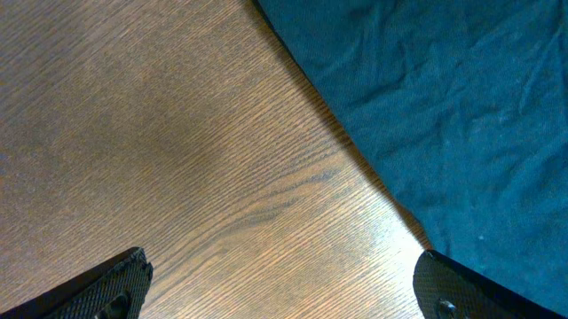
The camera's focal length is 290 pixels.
Question: How far does pixel x=256, y=136 lie from the point of view of this shot, in mm?
Answer: 209

Question: How far does pixel x=419, y=298 lie from the point of view of this shot, in mm?
Answer: 92

Question: How far does pixel x=507, y=125 lie from the point of view of this shot, in mm?
Answer: 187

Question: How far does pixel x=248, y=230 lie from the point of view of this shot, in mm?
Answer: 212

Question: How far does pixel x=284, y=136 lie from the point of view of this shot, in mm?
Answer: 209

Question: How far does pixel x=346, y=270 lie from the point of view of this shot, in mm?
Answer: 213

Question: Let me check the distance from pixel x=284, y=136 to pixel x=248, y=230. Give it in mm.
Answer: 75

